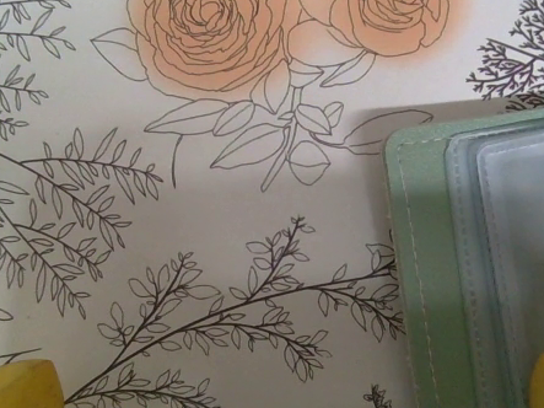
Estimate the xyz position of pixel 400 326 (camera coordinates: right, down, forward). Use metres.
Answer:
(0.028, 0.027, 0.103)

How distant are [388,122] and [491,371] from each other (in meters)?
0.056

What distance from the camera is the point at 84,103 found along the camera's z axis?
0.366 feet

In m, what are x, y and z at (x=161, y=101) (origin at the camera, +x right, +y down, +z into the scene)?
(-0.025, -0.023, 0.110)

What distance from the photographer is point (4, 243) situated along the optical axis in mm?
111

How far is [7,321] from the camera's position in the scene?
0.109 m

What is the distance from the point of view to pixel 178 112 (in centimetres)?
11.0

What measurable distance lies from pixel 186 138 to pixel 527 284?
78 millimetres

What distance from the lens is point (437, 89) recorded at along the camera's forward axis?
0.348 ft

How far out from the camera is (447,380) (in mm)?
96

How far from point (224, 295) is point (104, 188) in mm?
36

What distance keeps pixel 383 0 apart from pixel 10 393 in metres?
0.108

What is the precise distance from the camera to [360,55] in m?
0.108

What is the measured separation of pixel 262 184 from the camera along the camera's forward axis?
0.352 feet

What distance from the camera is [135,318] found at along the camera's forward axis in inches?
4.23

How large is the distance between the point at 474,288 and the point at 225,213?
0.055 meters

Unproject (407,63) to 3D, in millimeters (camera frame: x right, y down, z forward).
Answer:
(31, -32, 107)
